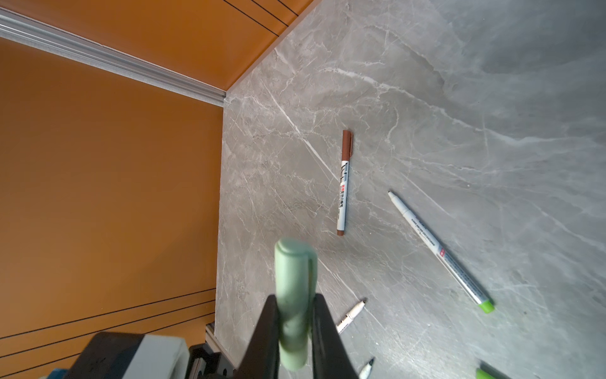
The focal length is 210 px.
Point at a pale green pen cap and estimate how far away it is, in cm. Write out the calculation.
Pixel: (295, 254)
Edges: (277, 304), (311, 304)
Span in the image = 311 − 277 = 34 px
True span ≈ 1.3 cm
Distance from the camera = focal length × true span ÷ span in the image = 210 × 1.3 ÷ 34 = 8.0 cm
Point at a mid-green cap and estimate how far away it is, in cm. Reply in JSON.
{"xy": [487, 305], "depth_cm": 18.0}
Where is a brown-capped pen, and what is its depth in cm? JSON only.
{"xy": [348, 136], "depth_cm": 30.1}
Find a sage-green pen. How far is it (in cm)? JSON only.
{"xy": [470, 287], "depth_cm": 18.8}
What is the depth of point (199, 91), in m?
0.697
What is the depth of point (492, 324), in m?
0.182
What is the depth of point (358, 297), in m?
0.282
